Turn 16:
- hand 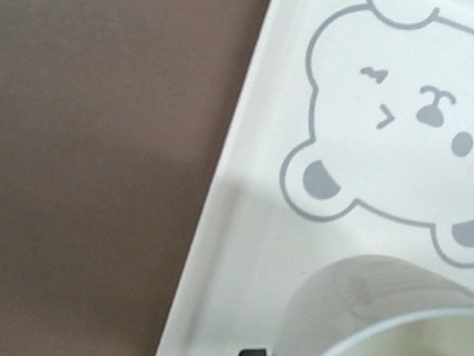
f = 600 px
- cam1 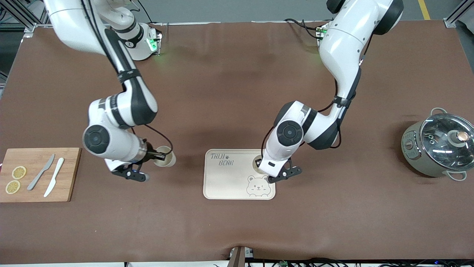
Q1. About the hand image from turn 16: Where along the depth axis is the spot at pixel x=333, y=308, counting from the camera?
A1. approximately 5.9 in

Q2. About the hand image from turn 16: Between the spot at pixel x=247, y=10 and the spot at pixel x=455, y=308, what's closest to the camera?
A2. the spot at pixel x=455, y=308

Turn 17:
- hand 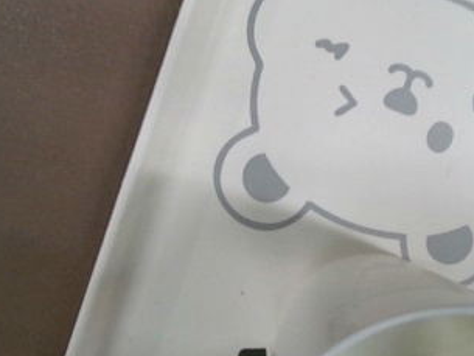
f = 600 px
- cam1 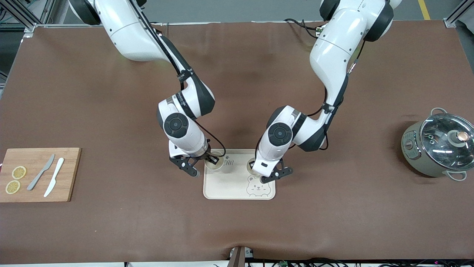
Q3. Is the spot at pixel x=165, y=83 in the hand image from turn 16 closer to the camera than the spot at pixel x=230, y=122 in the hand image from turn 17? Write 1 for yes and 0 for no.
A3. 0

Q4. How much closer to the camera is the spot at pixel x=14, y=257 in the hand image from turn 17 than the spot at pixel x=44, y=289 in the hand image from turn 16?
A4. 1.9 in

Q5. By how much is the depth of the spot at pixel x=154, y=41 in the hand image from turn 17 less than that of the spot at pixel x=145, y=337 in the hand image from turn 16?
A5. 2.3 in

